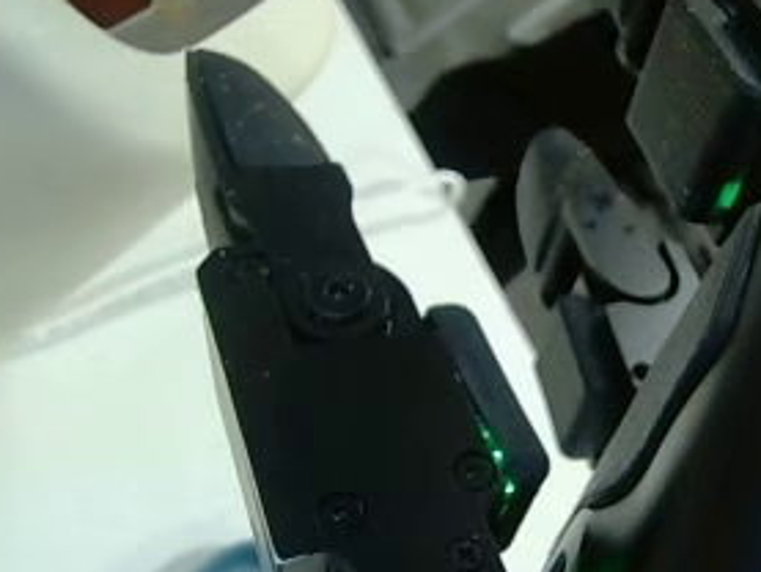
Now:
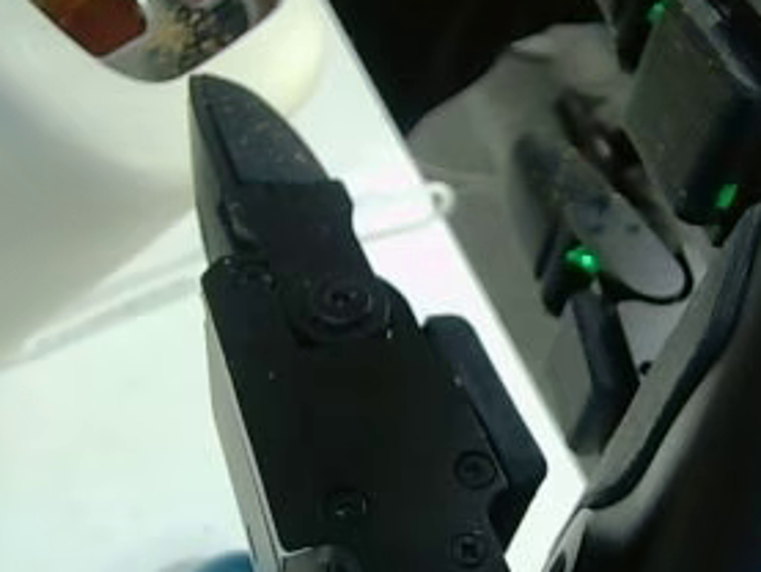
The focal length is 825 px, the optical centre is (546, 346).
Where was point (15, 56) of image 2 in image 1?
[17, 23]
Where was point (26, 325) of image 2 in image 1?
[34, 305]
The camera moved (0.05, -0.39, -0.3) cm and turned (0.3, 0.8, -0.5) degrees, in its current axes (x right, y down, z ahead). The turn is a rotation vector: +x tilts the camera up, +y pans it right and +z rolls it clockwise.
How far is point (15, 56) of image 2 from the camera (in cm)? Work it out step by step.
Match in image 1: (17, 23)
Lens distortion: small
Corrected for the turn = (17, 23) rotated by (-0.3, -0.8, 0.5) degrees = (5, 20)
Disparity in y = 20 − 56 = -36 px
Pixels from centre = 20 − 346 = -326 px
Depth = (focal length × move down − pixels from centre × move ahead) ÷ disparity = (825 × (-0.39) − (-326) × (-0.3)) ÷ (-36) = (-321.75 − 97.8) ÷ (-36) = -419.55 ÷ (-36) = 11.7 cm
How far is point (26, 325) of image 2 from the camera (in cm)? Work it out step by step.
Match in image 1: (34, 305)
Lens distortion: small
Corrected for the turn = (34, 305) rotated by (-0.3, -0.8, 0.5) degrees = (18, 304)
Disparity in y = 304 − 325 = -21 px
Pixels from centre = 304 − 346 = -42 px
Depth = (focal length × move down − pixels from centre × move ahead) ÷ disparity = (825 × (-0.39) − (-42) × (-0.3)) ÷ (-21) = (-321.75 − 12.6) ÷ (-21) = -334.35 ÷ (-21) = 15.9 cm
